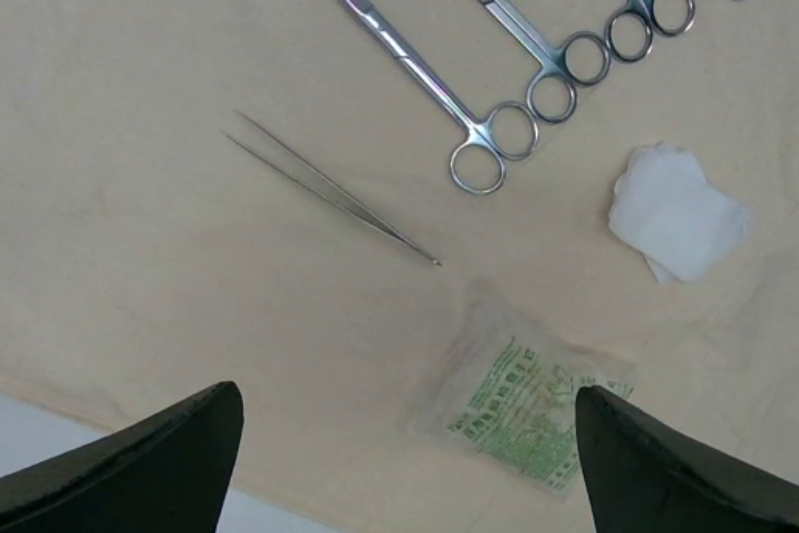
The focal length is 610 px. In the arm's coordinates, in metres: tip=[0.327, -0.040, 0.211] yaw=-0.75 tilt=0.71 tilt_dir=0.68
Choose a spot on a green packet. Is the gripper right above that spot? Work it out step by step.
Green packet: pixel (500, 392)
Going straight down, the gripper lands at: (384, 293)
Gap right in the picture ~ 0.062 m
Gap up in the picture ~ -0.052 m
Picture right, in the arm's axes = (cos(yaw), sin(yaw)) = (cos(-0.75), sin(-0.75)) = (0.732, -0.682)
Picture up, in the arm's axes = (-sin(yaw), cos(yaw)) = (0.682, 0.732)
Move = gap right * picture right + gap up * picture up = 0.062 * (0.732, -0.682) + (-0.052) * (0.682, 0.732) = (0.010, -0.080) m
Target = tip + move = (0.327, -0.040) + (0.010, -0.080) = (0.337, -0.120) m
Distance to move = sqrt(0.010**2 + (-0.080)**2) = 0.081 m
Lined up (within 0.02 m)? 0.081 >= 0.02, so no
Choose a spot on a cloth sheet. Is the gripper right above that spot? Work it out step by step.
Cloth sheet: pixel (129, 264)
Going straight down, the gripper lands at: (384, 293)
Gap right in the picture ~ -0.134 m
Gap up in the picture ~ 0.017 m
Picture right, in the arm's axes = (cos(yaw), sin(yaw)) = (cos(-0.75), sin(-0.75)) = (0.732, -0.682)
Picture up, in the arm's axes = (-sin(yaw), cos(yaw)) = (0.682, 0.732)
Move = gap right * picture right + gap up * picture up = -0.134 * (0.732, -0.682) + 0.017 * (0.682, 0.732) = (-0.086, 0.104) m
Target = tip + move = (0.327, -0.040) + (-0.086, 0.104) = (0.241, 0.064) m
Distance to move = sqrt((-0.086)**2 + 0.104**2) = 0.135 m
Lined up (within 0.02 m)? 0.135 >= 0.02, so no
